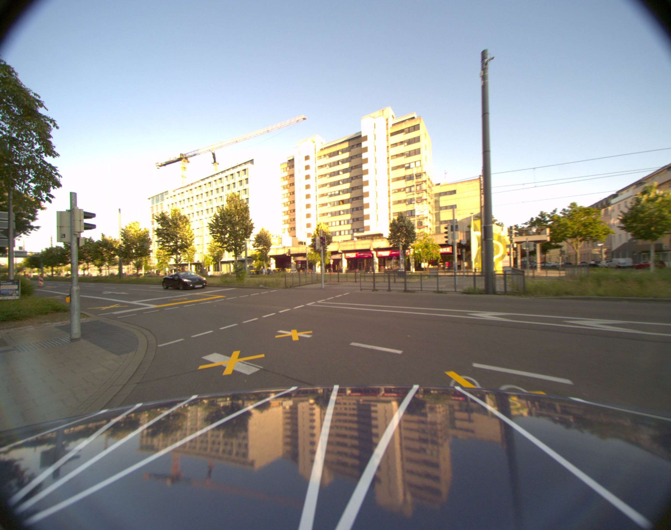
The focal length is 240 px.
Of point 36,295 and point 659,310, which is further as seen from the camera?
point 36,295

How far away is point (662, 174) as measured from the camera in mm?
41117

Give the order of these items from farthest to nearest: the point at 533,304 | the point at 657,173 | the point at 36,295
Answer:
the point at 657,173
the point at 36,295
the point at 533,304

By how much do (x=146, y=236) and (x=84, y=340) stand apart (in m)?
31.1

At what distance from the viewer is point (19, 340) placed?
6076 mm

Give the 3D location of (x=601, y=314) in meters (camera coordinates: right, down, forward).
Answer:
(7.04, 1.25, 6.27)

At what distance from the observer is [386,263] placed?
52.3m

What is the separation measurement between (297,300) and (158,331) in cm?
536

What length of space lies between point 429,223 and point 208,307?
166 feet

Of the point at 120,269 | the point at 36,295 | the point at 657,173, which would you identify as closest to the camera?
the point at 36,295

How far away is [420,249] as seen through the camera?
42550mm

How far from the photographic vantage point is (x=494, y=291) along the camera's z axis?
1095 cm

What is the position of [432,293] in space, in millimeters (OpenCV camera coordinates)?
(4243, 1156, 10478)

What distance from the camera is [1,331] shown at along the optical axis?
6775 millimetres

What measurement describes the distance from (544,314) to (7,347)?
44.7 ft

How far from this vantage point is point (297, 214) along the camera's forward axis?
69197 mm

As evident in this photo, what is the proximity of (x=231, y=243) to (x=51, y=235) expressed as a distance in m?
14.7

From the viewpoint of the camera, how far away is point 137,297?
48.4ft

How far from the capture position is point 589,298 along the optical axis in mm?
7957

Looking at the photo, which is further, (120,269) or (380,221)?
(380,221)

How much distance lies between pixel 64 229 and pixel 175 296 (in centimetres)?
1004

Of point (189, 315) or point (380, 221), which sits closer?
point (189, 315)

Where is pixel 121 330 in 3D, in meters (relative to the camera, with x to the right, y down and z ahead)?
(-6.37, 1.85, 6.95)
